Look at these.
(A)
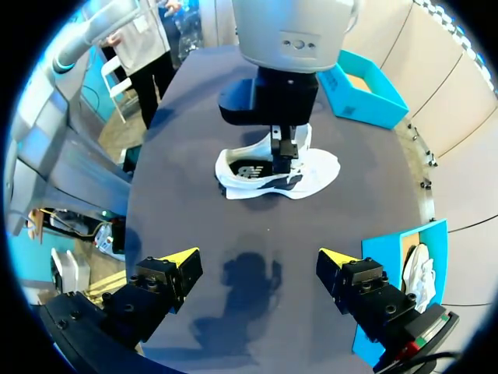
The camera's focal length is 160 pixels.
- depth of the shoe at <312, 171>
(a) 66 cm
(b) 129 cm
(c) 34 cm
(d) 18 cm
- (c) 34 cm
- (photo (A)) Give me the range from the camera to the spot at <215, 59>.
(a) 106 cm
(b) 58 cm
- (b) 58 cm
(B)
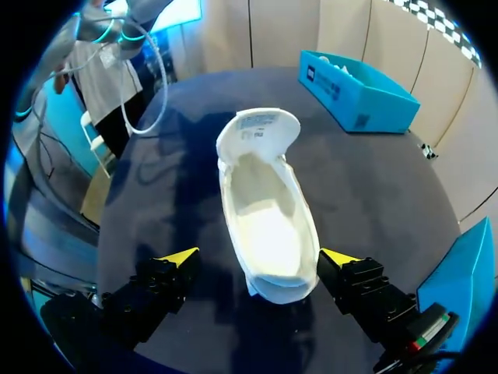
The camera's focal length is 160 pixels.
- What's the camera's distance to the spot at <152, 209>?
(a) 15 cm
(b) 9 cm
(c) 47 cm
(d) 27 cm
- (d) 27 cm
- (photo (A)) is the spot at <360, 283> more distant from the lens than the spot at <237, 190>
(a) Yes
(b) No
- (b) No
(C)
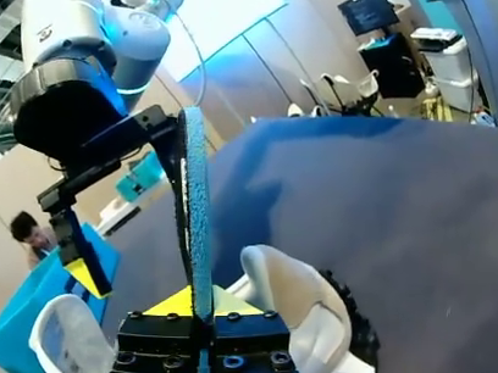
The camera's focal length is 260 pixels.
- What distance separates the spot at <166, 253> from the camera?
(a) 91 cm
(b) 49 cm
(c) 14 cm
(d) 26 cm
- (b) 49 cm
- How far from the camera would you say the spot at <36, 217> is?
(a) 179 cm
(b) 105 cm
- (a) 179 cm
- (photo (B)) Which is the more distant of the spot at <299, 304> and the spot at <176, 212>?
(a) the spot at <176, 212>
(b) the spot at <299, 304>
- (a) the spot at <176, 212>
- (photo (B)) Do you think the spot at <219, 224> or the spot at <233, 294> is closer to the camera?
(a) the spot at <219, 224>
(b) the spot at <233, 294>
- (b) the spot at <233, 294>
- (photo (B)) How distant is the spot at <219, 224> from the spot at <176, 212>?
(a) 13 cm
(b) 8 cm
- (b) 8 cm
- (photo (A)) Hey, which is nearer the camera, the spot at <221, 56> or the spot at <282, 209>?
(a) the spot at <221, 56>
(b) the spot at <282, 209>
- (b) the spot at <282, 209>
